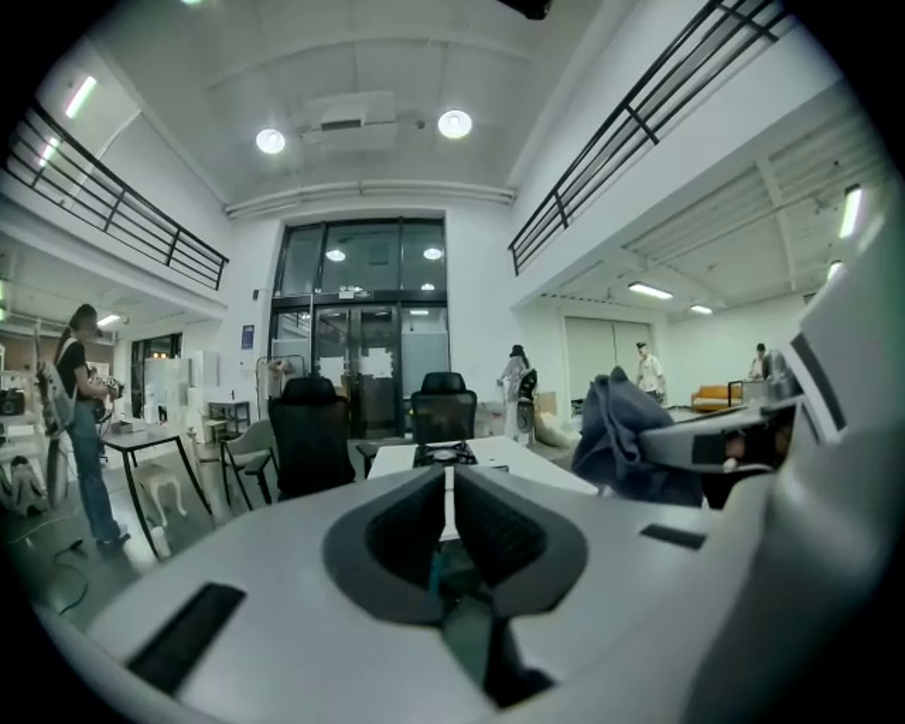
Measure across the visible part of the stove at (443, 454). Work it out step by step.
Real size ≈ 20.6 cm
Endpoints: (414, 456), (470, 453)
Size in pixels = √((470 - 414)² + (456 - 453)²) = 56 px
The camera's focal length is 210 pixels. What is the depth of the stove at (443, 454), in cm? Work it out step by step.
Distance = focal length × real size / size in pixels = 210 × 20.6 / 56 = 77.2 cm
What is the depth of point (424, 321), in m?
3.91
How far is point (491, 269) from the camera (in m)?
3.88
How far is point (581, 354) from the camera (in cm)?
412.0
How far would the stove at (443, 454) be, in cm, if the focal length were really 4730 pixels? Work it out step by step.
Distance = focal length × real size / size in pixels = 4730 × 20.6 / 56 = 1740.0 cm
